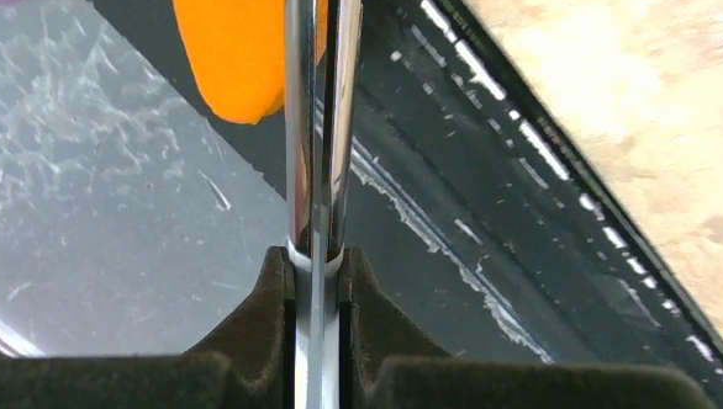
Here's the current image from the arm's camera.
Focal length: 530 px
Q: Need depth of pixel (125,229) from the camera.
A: Around 31.0 cm.
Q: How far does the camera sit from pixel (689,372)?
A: Maybe 24.5 cm.
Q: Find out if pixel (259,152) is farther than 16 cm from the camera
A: yes
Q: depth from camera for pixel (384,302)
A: 10.3 cm.
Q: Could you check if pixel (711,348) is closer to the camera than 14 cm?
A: no
